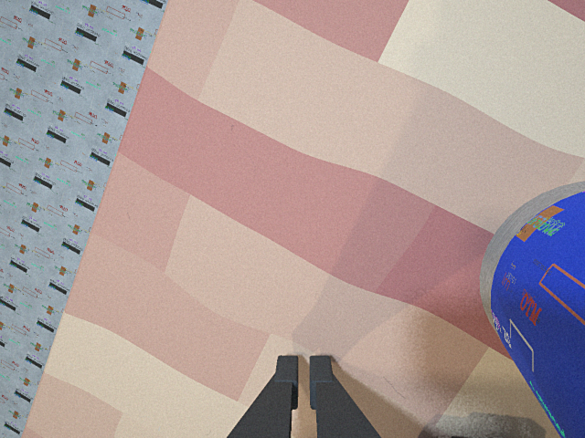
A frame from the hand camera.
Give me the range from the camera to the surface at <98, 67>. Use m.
1.15 metres

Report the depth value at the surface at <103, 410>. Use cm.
19 centimetres

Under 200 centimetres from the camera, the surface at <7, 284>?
Yes

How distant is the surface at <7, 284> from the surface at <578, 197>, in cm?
162 centimetres

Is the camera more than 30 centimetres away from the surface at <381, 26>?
No

